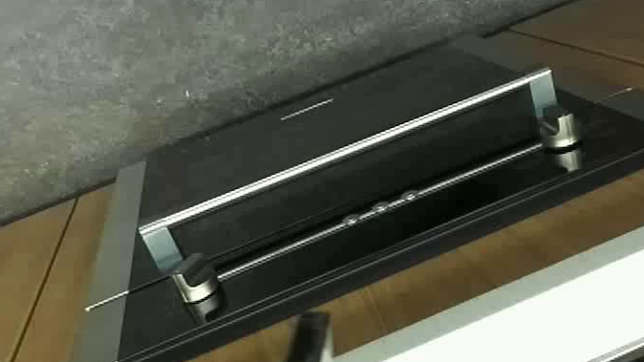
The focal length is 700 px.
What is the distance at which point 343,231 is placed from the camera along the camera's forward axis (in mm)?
689

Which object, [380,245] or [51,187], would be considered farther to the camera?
[51,187]

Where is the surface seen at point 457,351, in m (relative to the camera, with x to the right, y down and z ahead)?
(0.092, 0.116, 0.463)

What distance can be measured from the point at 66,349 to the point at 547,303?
475 mm

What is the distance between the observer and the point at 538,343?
470 millimetres

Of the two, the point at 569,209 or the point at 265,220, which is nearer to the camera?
the point at 569,209

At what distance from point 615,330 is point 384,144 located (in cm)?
33.3

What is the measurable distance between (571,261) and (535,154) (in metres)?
0.216

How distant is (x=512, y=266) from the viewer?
0.543 m

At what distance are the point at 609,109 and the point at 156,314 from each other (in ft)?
1.600

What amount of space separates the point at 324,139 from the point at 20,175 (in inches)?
27.25

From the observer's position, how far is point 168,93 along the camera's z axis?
126.7 cm

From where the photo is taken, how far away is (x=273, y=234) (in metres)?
0.740

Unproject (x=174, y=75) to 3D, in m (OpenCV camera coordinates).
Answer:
(-0.252, -0.178, 1.259)

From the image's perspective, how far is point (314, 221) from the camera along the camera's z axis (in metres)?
0.734

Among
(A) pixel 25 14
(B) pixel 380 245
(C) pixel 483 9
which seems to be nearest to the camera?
(B) pixel 380 245

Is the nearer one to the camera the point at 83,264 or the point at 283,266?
the point at 283,266

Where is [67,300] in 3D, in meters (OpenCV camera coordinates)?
(-0.287, 0.137, 0.814)

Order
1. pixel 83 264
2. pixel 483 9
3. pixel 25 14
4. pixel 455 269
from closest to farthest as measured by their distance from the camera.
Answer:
pixel 455 269
pixel 83 264
pixel 25 14
pixel 483 9

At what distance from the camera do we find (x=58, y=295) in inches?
33.18

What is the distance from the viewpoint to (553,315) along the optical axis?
0.466m

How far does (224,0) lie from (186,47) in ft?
0.333

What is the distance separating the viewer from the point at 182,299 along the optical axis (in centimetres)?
65.7
